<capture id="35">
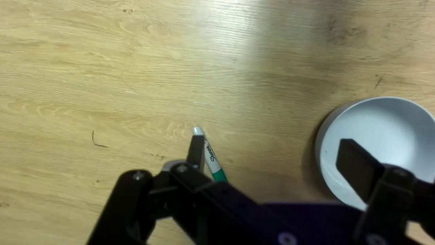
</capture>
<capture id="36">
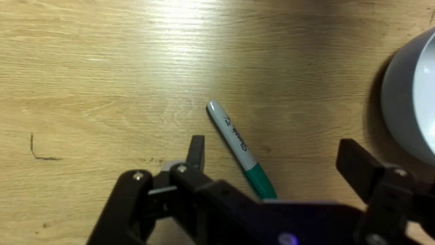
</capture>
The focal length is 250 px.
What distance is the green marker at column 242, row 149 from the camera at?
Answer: Looks like 28.3 centimetres.
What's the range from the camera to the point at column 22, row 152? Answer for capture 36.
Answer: That's 27.2 centimetres.
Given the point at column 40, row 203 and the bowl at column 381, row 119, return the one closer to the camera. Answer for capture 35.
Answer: Closer: the bowl at column 381, row 119
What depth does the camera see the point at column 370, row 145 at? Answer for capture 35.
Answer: That's 42.9 centimetres.
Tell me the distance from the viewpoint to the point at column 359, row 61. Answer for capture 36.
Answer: Close to 31.8 centimetres.
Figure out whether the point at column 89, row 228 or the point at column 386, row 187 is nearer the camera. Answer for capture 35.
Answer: Should be the point at column 386, row 187.
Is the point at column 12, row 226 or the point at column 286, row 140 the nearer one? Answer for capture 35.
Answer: The point at column 286, row 140 is nearer.
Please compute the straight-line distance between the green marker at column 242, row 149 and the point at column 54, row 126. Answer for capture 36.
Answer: Approximately 21.0 centimetres.
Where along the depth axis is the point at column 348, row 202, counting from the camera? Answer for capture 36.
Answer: Around 31.8 centimetres.
